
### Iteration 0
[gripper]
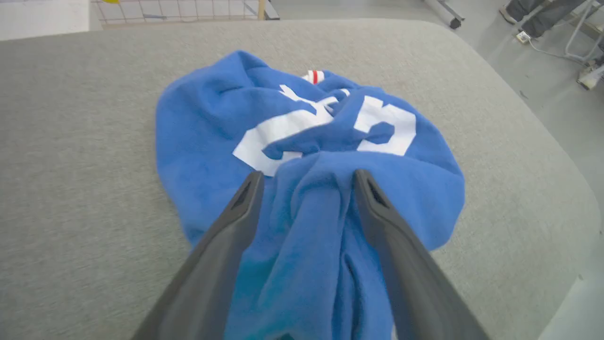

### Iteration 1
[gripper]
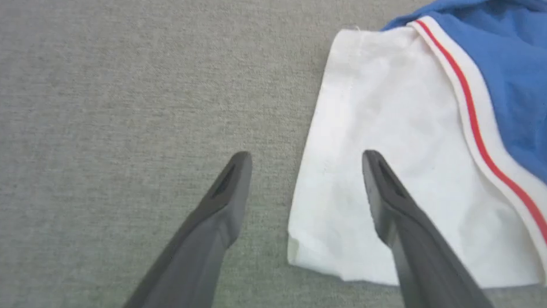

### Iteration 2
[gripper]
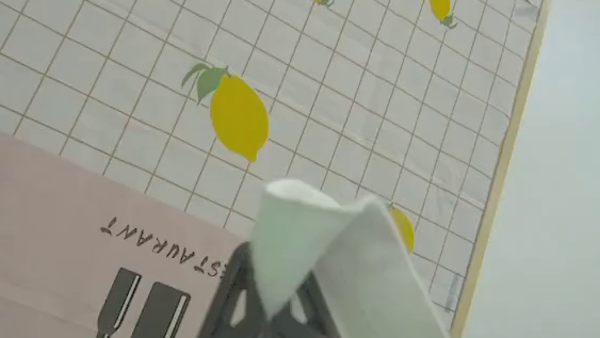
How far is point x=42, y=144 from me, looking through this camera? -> Looks like 56.0 cm.
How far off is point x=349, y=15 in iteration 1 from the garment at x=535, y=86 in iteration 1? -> It's about 12.4 cm.
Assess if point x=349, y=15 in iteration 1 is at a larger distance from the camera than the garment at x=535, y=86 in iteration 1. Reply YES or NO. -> YES
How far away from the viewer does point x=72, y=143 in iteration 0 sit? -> About 16.1 cm from the camera.
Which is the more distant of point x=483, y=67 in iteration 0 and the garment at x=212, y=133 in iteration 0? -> That would be point x=483, y=67 in iteration 0.
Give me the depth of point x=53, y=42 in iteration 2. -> I'd say 58.8 cm.
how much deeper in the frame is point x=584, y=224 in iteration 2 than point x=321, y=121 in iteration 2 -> 20.8 cm.
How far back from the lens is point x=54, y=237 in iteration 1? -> Roughly 12.3 cm.
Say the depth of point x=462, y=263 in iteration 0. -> Maybe 20.9 cm.
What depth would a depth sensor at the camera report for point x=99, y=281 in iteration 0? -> Around 13.0 cm.
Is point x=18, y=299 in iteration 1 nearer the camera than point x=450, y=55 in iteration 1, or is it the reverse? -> point x=18, y=299 in iteration 1
